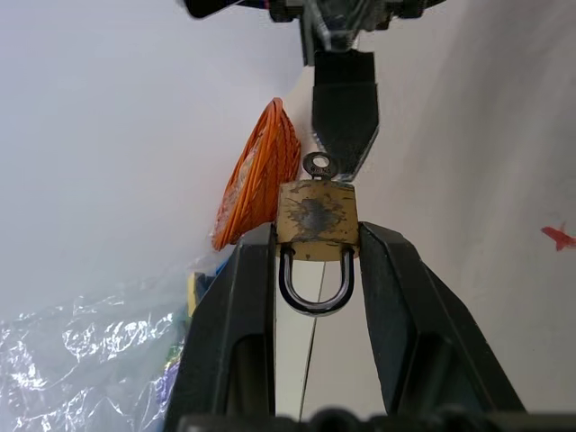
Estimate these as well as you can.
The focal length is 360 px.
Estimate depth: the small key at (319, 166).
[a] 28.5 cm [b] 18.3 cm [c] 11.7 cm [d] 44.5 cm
c
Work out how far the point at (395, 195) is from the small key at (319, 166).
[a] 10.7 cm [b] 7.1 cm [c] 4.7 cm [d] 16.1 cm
d
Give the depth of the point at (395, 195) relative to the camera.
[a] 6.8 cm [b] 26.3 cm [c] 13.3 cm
b
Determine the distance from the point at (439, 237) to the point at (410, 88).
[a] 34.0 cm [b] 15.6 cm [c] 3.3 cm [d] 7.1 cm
b
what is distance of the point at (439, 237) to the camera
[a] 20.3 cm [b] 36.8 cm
a
